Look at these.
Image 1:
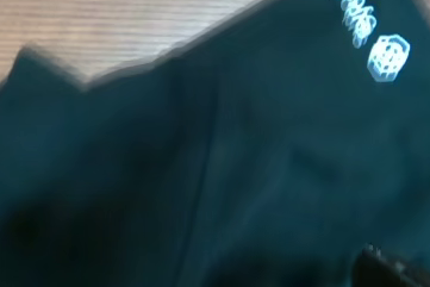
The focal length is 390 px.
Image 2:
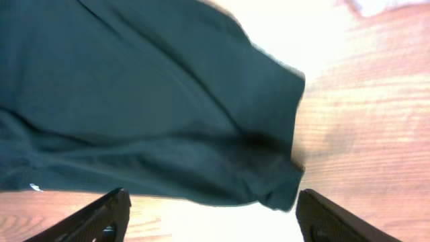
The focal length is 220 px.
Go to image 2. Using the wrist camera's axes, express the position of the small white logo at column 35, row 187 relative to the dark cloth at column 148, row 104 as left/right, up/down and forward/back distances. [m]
Left 0.221 m / down 0.139 m / forward 0.072 m.

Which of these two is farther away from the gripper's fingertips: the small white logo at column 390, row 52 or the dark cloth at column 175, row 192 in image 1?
The small white logo.

